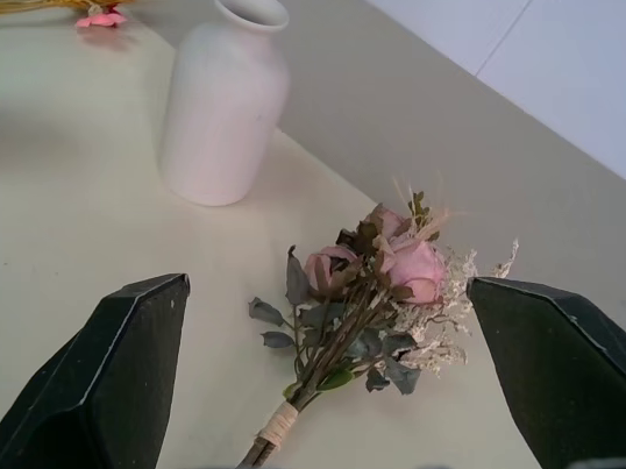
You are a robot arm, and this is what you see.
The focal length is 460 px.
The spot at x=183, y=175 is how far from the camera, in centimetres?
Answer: About 33.4 cm
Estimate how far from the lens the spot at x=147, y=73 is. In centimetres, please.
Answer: About 42.6 cm
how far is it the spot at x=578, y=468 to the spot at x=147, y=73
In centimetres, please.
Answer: About 45.4 cm
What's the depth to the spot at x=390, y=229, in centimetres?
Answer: About 30.6 cm
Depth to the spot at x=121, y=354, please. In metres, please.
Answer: About 0.066 m
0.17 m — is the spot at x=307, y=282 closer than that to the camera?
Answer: No
